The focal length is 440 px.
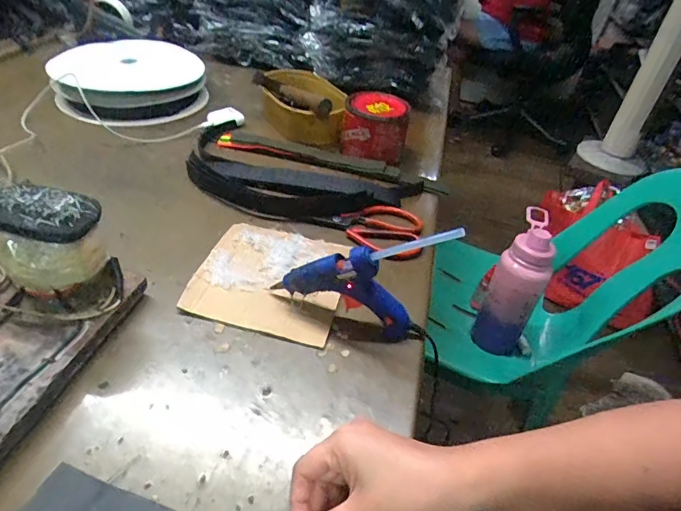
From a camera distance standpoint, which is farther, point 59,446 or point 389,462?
point 59,446

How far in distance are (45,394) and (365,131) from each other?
1.777 ft

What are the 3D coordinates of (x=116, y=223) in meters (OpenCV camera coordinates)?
(-0.278, -0.040, 0.548)

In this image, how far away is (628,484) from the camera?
28.9 centimetres

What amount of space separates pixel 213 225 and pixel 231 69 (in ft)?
1.806

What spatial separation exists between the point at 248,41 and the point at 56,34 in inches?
18.09

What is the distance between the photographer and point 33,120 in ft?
2.345

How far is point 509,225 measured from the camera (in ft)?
7.191

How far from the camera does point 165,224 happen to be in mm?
570

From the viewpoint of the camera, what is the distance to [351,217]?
605mm

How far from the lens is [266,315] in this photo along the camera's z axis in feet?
1.508

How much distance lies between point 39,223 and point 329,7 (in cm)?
71.5

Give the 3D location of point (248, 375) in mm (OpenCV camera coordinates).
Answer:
(-85, 111, 408)

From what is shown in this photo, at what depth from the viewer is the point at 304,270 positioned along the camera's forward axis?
438 mm

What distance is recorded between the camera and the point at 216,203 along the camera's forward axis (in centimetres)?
61.8

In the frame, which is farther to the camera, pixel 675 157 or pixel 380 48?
pixel 675 157

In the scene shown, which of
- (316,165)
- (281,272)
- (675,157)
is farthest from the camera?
(675,157)

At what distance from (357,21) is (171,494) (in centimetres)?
84.3

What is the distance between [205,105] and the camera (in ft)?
2.715

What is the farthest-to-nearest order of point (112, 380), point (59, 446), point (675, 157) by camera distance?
point (675, 157) → point (112, 380) → point (59, 446)

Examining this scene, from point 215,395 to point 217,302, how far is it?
10.7 centimetres

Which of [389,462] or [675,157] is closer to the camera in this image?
[389,462]

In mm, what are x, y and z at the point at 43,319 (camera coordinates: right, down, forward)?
(-265, 58, 396)
